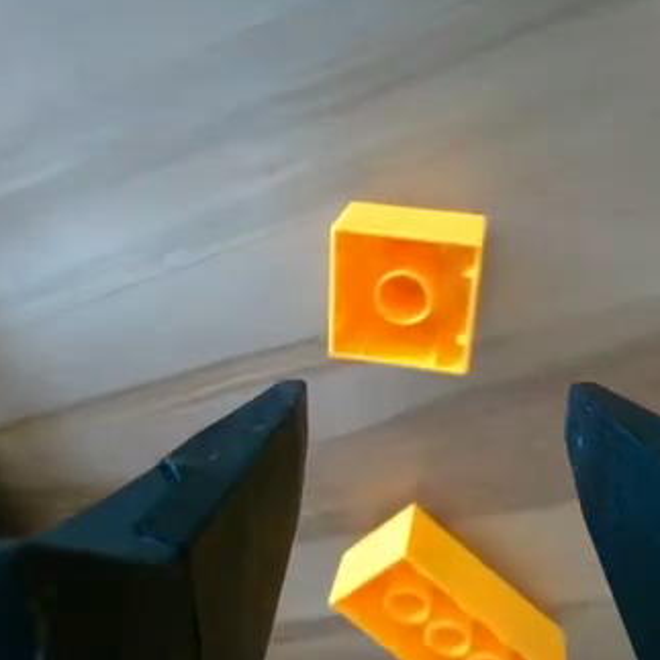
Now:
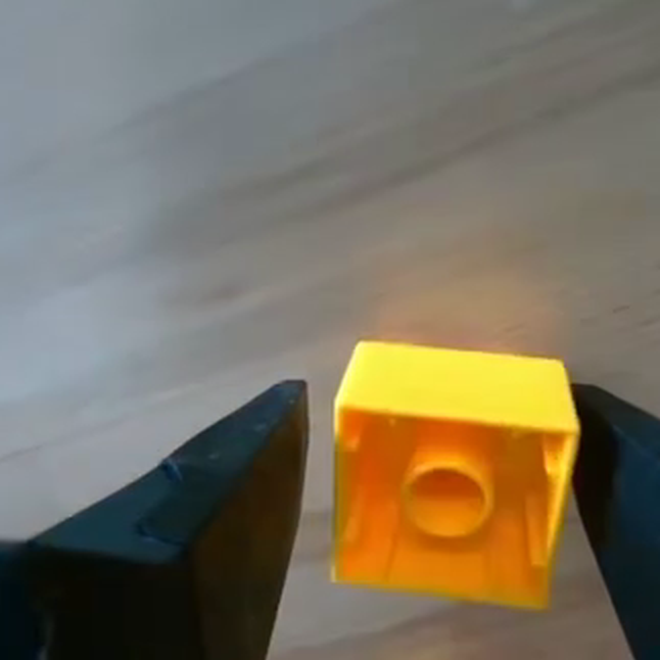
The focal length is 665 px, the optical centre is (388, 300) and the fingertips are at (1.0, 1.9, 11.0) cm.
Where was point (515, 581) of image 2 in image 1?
[443, 351]
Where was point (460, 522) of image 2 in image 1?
[413, 314]
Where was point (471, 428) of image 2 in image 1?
[419, 246]
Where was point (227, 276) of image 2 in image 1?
[270, 158]
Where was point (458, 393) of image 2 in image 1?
[414, 227]
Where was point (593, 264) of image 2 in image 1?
[510, 152]
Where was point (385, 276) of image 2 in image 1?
[374, 158]
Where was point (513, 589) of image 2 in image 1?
[441, 357]
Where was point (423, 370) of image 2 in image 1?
[395, 216]
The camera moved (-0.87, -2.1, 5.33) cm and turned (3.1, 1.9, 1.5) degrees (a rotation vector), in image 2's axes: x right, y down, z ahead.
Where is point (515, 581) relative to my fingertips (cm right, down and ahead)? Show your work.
In image 1: (443, 351)
Lens distortion: small
Without the rotation = (443, 351) rotated by (-3.1, -1.9, -1.5) degrees = (423, 386)
Shift in y = 386 - 581 = -195 px
Pixels from centre = 386 - 300 = 86 px
Depth = (focal length * move down - pixels from centre * move ahead) / shift = (665 * (-2.1) - 86 * 5.33) / (-195) = (-1396.5 - 458.38) / (-195) = -1854.88 / (-195) = 9.5 cm
Right of the camera = (x - centre x) * depth / focal length = (515 - 388) * 9.5 / 665 = 1.8 cm
Down from the camera = (y - centre y) * depth / focal length = (581 - 300) * 9.5 / 665 = 4.0 cm
Offset = (right, down, depth) - fingertips = (1.8, 4.0, 9.5) - (1.0, 1.9, 11.0) = (0.8, 2.1, -1.5) cm
Between the fingers? maybe
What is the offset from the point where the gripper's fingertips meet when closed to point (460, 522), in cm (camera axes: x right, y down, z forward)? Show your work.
In image 1: (413, 314)
Lens distortion: small
Without the rotation = (413, 314) rotated by (-3.1, -1.9, -1.5) degrees = (392, 350)
Shift in y = 350 - 522 = -172 px
Pixels from centre = 350 - 300 = 50 px
Depth = (focal length * move down - pixels from centre * move ahead) / shift = (665 * (-2.1) - 50 * 5.33) / (-172) = (-1396.5 - 266.5) / (-172) = -1663 / (-172) = 9.7 cm
Right of the camera = (x - centre x) * depth / focal length = (460 - 388) * 9.7 / 665 = 1.1 cm
Down from the camera = (y - centre y) * depth / focal length = (522 - 300) * 9.7 / 665 = 3.2 cm
Offset = (right, down, depth) - fingertips = (1.1, 3.2, 9.7) - (1.0, 1.9, 11.0) = (0.1, 1.3, -1.3) cm
Between the fingers? yes
